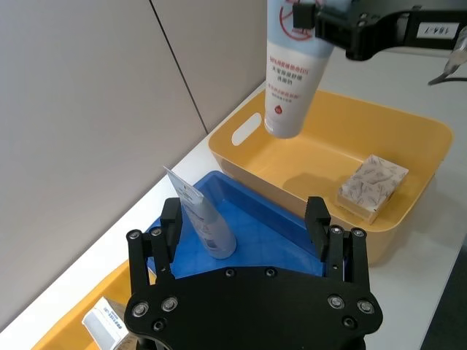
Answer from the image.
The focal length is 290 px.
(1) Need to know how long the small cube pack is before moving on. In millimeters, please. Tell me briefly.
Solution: Tip to tip, the small cube pack measures about 99 mm.
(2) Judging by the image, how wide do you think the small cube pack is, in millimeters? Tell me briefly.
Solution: The small cube pack has a width of 62 mm.
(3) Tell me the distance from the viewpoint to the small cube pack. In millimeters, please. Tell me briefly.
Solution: The distance between the lens and the small cube pack is 426 mm.
